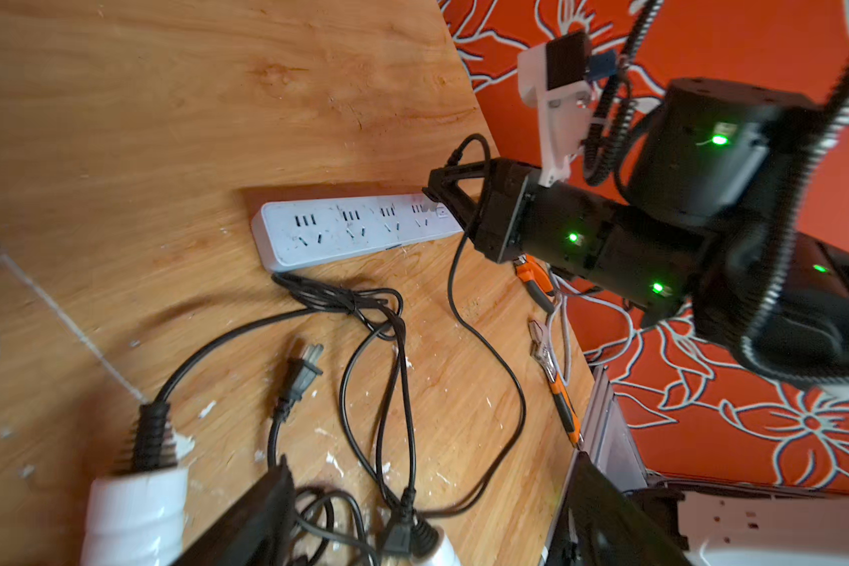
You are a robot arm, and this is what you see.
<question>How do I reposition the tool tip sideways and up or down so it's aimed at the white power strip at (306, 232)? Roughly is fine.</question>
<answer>0.09 m to the left / 0.01 m up.</answer>
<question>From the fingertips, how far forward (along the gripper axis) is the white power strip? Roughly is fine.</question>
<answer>0.18 m.</answer>
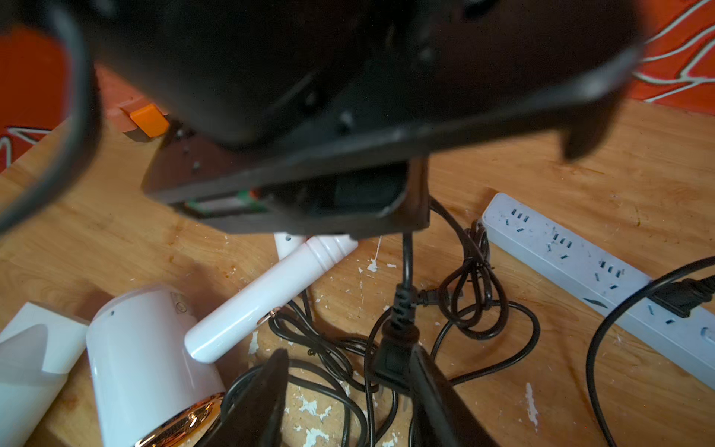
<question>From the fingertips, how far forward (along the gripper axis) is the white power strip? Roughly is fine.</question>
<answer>0.14 m.</answer>
